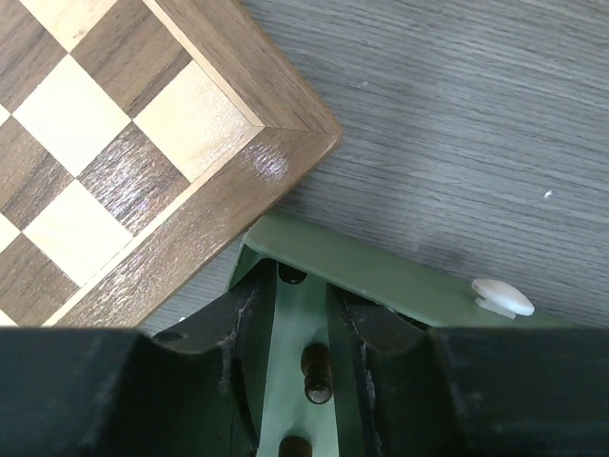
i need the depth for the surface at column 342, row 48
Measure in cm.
The depth is 14.9 centimetres.
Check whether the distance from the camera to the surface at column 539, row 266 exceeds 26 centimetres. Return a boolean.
false
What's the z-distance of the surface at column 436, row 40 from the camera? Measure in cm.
I'd say 14.8 centimetres.
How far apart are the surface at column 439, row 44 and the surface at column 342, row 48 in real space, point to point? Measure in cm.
Around 3.9 centimetres.
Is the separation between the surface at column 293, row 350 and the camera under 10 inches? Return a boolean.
true
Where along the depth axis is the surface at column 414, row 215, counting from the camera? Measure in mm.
Approximately 162 millimetres.
